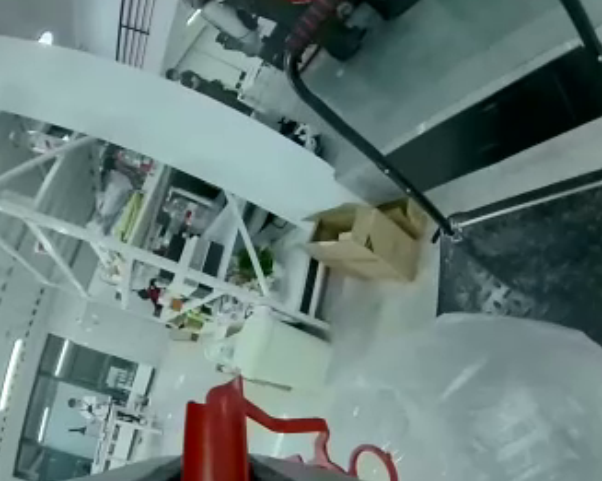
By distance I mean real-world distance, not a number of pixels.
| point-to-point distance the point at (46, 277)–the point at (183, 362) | 2.23m |
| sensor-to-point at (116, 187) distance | 1.14m |
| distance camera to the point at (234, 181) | 1.21m |
